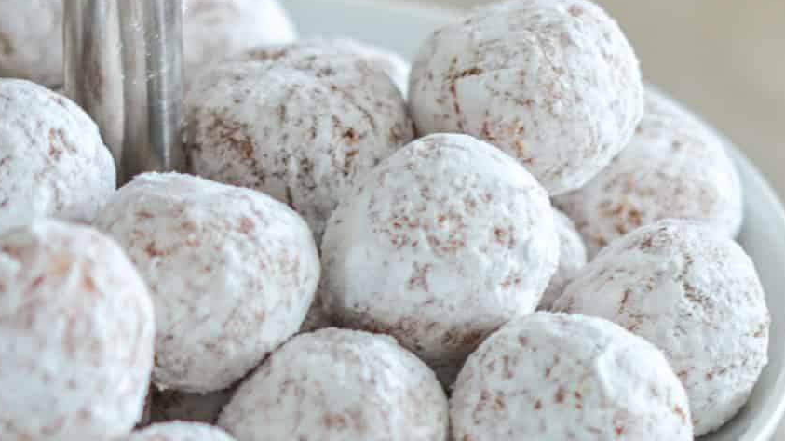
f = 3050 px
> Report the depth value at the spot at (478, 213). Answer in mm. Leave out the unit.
409
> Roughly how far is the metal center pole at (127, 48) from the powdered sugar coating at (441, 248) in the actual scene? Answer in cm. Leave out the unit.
5.5
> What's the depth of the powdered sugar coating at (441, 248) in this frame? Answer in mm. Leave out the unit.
409
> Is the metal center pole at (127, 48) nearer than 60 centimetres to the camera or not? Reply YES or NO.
YES.
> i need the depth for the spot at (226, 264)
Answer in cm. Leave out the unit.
39.9
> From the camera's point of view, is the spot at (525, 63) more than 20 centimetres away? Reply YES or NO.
YES.
